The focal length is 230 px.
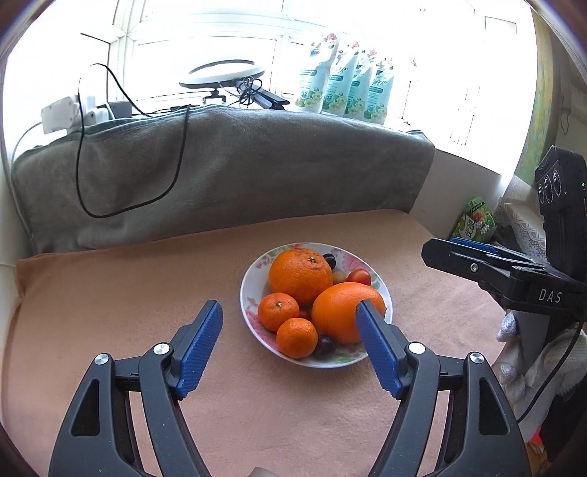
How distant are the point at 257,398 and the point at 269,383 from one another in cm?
2.0

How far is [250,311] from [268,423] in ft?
0.39

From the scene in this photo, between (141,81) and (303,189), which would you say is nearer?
(303,189)

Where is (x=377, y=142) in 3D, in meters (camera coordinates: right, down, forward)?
(0.155, -0.179, 0.349)

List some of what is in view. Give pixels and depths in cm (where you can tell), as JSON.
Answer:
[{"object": "red tomato", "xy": [359, 276]}, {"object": "ring light", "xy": [224, 75]}, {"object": "black cable", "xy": [177, 173]}, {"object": "grey blanket", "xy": [228, 173], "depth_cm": 28.0}, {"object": "floral plate", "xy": [382, 290]}]

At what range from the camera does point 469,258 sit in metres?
0.10

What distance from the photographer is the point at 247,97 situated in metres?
0.33

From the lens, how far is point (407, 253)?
375 mm

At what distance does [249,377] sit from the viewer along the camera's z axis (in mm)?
194

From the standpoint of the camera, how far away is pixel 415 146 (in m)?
0.38

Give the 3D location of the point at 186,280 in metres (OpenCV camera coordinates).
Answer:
(-0.136, 0.048, 0.277)

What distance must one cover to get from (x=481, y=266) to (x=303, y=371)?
187 mm

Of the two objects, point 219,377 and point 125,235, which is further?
point 125,235

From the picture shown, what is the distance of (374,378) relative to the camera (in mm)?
198

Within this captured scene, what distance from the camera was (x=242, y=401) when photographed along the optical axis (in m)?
0.17

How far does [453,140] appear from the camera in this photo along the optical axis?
1406 mm

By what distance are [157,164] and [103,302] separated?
20.0 cm

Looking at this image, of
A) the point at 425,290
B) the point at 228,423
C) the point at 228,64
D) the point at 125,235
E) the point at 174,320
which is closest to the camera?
the point at 228,423
